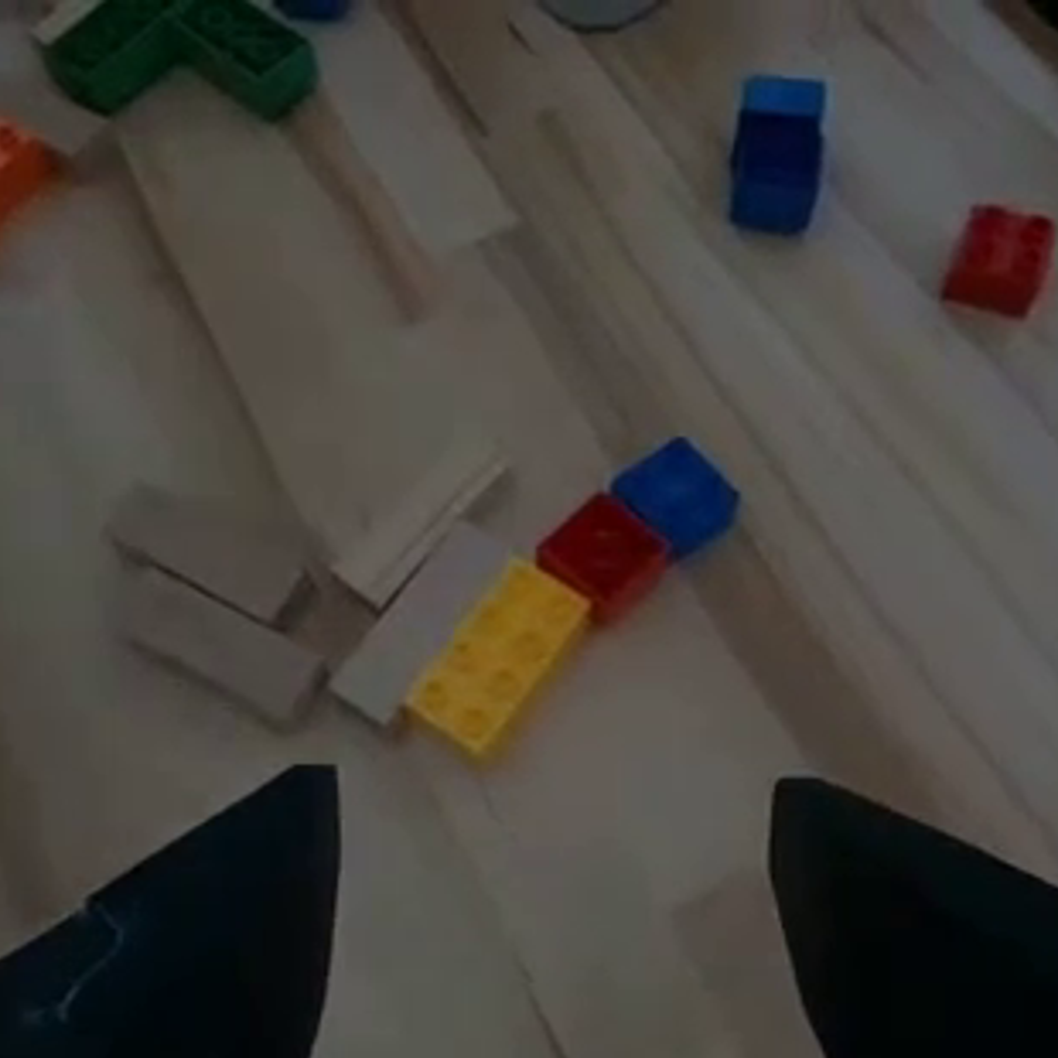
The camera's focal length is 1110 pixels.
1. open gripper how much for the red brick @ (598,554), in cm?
roughly 3.6 cm
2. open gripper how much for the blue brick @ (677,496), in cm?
roughly 3.7 cm
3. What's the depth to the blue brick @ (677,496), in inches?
roughly 14.9 in
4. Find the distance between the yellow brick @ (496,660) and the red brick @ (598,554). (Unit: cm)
roughly 5.0 cm
